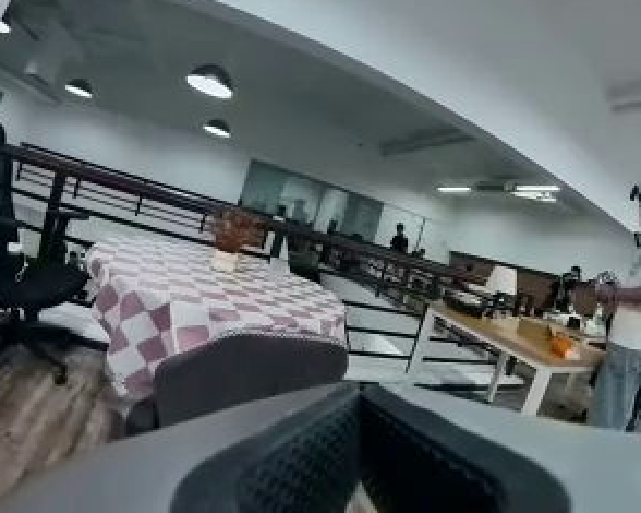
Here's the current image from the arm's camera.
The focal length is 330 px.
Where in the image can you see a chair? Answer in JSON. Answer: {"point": [249, 372]}
